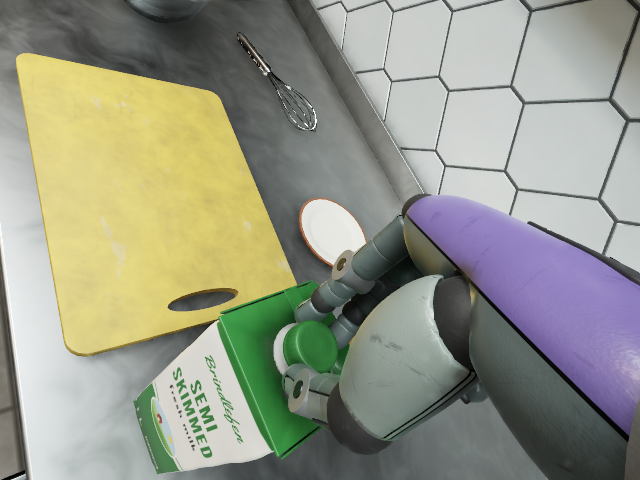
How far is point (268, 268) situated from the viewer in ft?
1.499

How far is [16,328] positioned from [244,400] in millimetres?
260

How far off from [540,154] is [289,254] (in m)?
0.456

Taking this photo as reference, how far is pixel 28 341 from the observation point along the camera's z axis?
290 mm

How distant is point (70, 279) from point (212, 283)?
0.443 ft

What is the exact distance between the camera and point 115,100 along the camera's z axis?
0.453 metres

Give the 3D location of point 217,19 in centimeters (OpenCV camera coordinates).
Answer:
(-21.6, -46.5, 72.0)

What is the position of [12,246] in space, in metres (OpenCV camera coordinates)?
(-0.286, 0.006, 0.317)

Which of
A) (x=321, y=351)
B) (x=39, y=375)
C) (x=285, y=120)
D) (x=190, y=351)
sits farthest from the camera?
(x=285, y=120)

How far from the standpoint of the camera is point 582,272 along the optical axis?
2.47 inches

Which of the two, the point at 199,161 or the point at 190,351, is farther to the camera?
the point at 199,161

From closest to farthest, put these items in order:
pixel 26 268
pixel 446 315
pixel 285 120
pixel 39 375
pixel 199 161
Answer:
pixel 446 315, pixel 39 375, pixel 26 268, pixel 199 161, pixel 285 120

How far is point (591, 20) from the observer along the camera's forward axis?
1.684 feet

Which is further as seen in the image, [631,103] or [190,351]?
[631,103]

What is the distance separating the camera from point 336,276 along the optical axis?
15.4cm

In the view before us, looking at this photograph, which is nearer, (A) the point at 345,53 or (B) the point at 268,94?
(B) the point at 268,94

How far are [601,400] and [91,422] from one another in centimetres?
35.8

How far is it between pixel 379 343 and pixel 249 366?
0.092 m

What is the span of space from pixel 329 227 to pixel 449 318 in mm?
505

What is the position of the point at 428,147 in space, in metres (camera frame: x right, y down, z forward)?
(0.230, -0.196, 0.725)

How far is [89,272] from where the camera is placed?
333mm

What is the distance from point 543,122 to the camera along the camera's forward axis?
0.570m

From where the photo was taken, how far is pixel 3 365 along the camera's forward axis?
3.061ft
